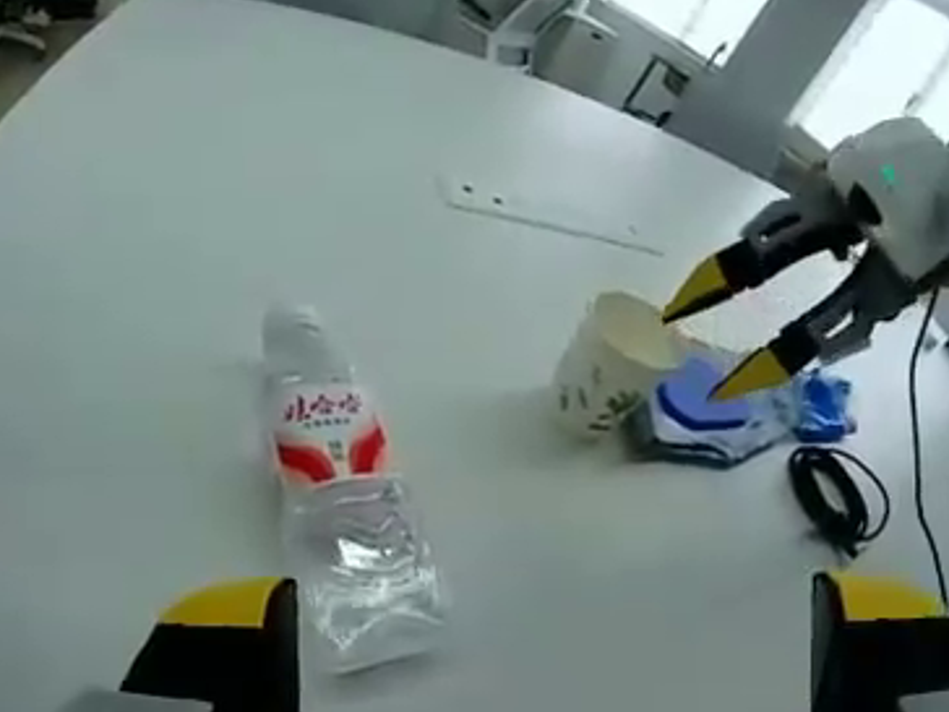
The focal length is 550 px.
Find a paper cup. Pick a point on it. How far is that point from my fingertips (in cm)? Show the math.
Where the fingertips would meet: pixel (544, 552), depth: about 12.4 cm
Paper cup: pixel (624, 348), depth: about 31.1 cm
Ahead = object depth - fingertip depth = 31.1 - 12.4 = 18.7 cm
Right of the fingertips: about 4.2 cm
Down from the fingertips: about -4.6 cm
Straight-line distance = sqrt(ahead^2 + right^2 + down^2) = sqrt(18.7^2 + 4.2^2 + (-4.6)^2) = 19.7 cm
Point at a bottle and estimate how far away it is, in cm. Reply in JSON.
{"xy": [350, 530], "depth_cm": 19.2}
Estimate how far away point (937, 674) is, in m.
0.06
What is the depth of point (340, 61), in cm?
65.2
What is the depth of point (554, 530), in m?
0.29
